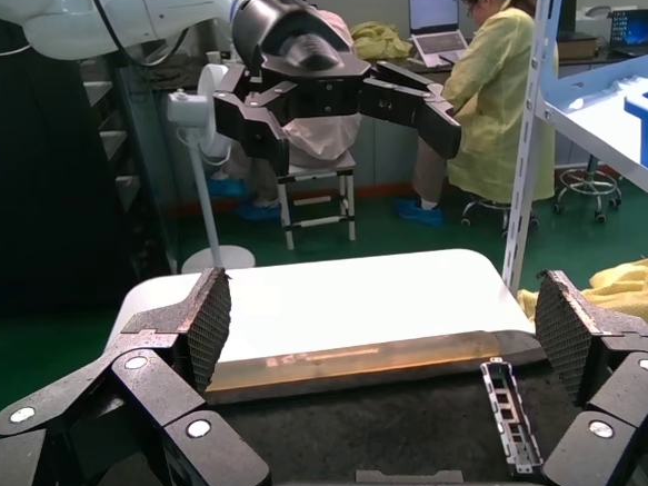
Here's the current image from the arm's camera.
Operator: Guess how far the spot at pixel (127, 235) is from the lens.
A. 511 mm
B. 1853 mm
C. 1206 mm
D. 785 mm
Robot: B.
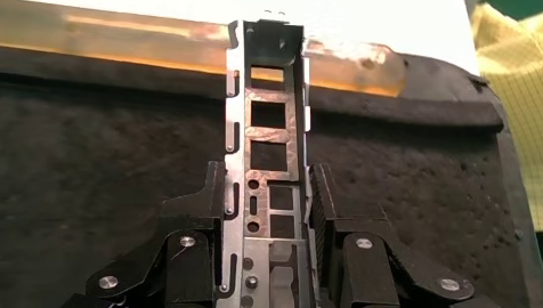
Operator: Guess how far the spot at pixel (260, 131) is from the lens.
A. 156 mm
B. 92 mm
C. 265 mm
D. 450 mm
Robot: A.
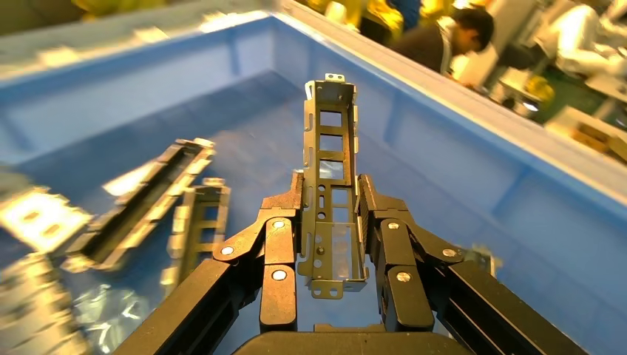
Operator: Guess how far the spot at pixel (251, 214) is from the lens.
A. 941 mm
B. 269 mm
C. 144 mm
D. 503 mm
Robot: B.
